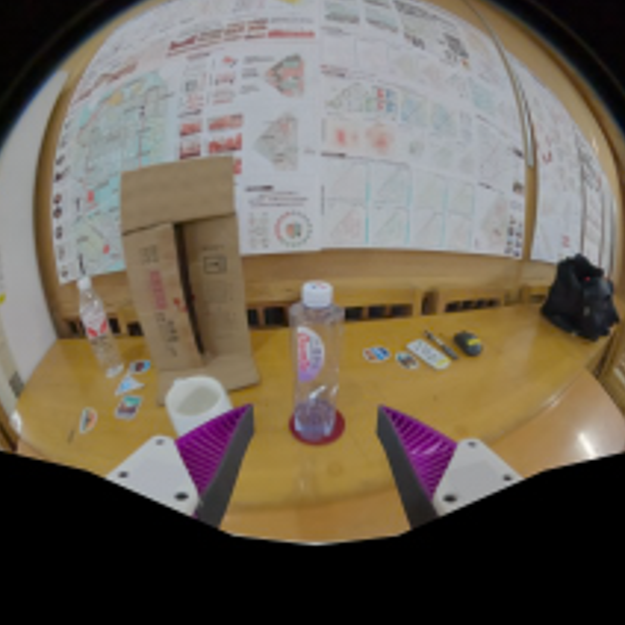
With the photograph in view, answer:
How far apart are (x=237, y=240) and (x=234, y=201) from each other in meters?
0.071

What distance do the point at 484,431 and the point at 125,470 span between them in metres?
0.487

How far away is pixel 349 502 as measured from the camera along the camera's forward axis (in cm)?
26.2

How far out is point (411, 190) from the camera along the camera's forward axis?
59.8 cm

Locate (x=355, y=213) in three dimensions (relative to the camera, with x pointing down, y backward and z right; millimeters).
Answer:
(-247, -606, 106)

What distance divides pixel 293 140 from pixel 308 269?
33.8 centimetres

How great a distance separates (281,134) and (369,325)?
0.536 meters

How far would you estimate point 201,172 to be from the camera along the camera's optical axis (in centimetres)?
35.7

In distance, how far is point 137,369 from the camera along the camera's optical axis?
18.76 inches

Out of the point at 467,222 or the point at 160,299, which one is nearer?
the point at 160,299

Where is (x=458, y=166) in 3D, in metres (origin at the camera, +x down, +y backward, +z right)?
(-0.431, -0.576, 0.429)

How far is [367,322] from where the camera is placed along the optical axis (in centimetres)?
69.4

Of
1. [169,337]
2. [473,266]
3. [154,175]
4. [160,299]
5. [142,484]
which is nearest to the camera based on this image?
[142,484]

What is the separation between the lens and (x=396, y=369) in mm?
513

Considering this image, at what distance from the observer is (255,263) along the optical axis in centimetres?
64.4

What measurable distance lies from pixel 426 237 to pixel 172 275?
0.644 metres

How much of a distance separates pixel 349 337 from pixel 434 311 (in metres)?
0.324

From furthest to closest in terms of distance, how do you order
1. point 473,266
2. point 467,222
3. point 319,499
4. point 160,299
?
point 473,266
point 467,222
point 160,299
point 319,499

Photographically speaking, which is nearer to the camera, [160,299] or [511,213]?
[160,299]

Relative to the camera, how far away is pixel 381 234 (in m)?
0.641

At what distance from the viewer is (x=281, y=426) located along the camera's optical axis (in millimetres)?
385

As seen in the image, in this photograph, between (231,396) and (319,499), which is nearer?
(319,499)

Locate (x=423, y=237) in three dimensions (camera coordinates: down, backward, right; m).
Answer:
(-0.213, -0.663, 0.313)
